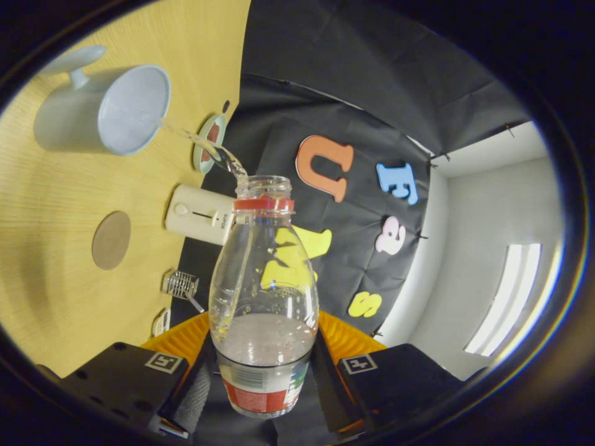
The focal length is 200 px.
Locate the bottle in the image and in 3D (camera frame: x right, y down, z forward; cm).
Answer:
[263,297], at (-1.4, 3.9, 8.5)

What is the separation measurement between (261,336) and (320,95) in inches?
46.12

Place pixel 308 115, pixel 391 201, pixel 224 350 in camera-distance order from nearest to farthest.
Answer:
pixel 224 350, pixel 308 115, pixel 391 201

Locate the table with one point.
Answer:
[48,248]

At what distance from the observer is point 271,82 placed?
2.554 ft

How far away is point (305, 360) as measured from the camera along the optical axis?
8.8 centimetres

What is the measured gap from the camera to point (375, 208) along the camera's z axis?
1.08 metres

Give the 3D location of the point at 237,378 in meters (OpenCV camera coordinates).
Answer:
(-0.029, 0.100, 0.078)

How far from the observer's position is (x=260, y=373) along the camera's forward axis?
0.248 feet

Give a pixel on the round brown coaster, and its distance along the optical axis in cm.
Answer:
(111, 240), 19.8 cm

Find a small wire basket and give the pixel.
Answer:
(181, 285)

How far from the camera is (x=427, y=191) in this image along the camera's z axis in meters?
1.29

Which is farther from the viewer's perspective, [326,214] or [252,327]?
[326,214]

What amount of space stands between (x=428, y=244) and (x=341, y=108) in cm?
129.7

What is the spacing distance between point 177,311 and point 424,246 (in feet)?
5.55

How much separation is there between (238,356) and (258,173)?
80.1 cm

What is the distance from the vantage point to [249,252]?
90mm

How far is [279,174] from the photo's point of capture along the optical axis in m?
0.84

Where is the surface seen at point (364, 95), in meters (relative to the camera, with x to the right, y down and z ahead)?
(0.373, -0.737, 0.789)

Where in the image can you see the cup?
(110, 111)

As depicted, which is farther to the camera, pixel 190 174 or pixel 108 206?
pixel 190 174

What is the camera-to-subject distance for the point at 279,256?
0.301ft

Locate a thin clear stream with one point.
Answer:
(199,142)
